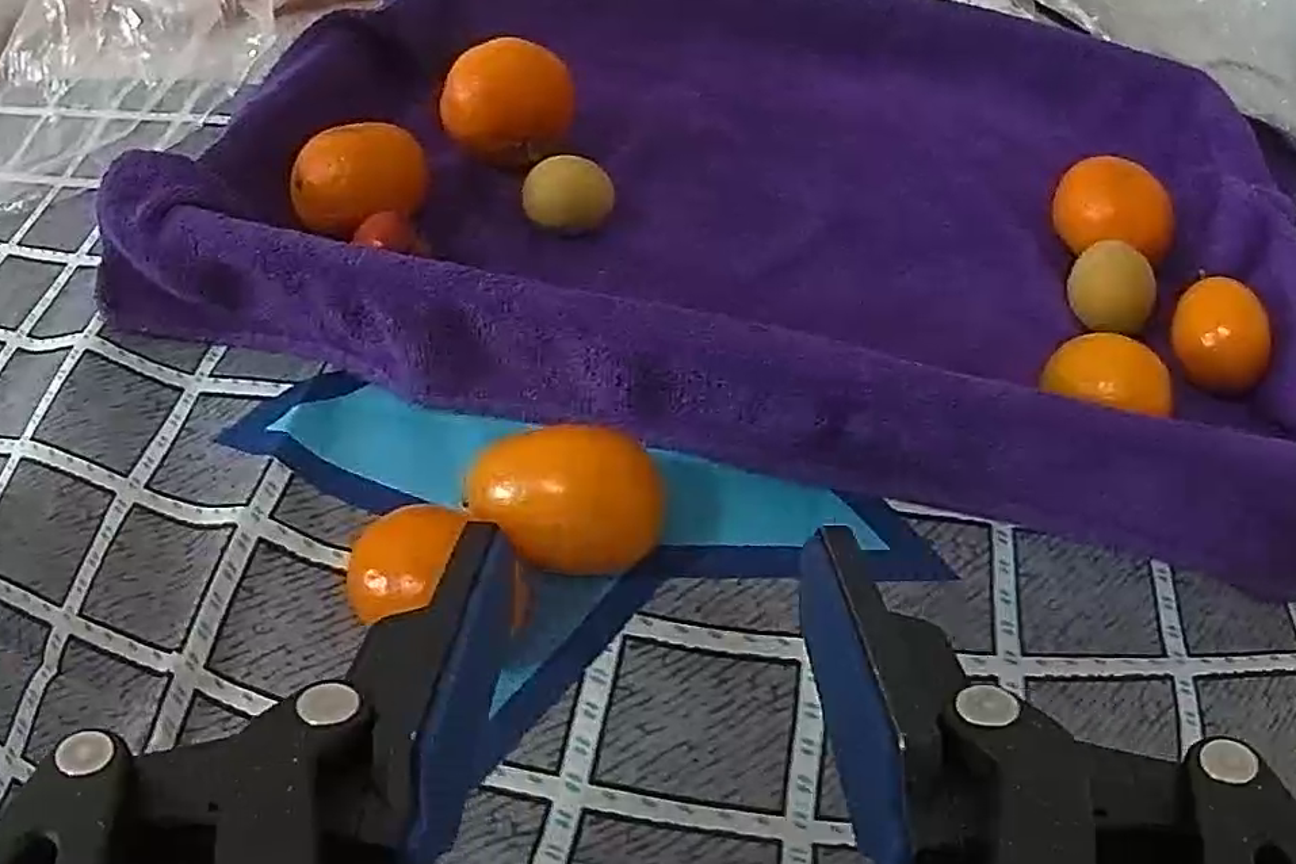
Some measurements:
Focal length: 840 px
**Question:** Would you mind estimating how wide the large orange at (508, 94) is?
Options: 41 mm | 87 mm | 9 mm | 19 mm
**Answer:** 41 mm

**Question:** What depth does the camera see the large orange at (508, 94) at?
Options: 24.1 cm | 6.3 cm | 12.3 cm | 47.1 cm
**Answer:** 24.1 cm

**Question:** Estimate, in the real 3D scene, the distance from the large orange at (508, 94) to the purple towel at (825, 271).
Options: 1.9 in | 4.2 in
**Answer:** 4.2 in

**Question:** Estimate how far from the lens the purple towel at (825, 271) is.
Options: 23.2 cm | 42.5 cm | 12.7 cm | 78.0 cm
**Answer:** 23.2 cm

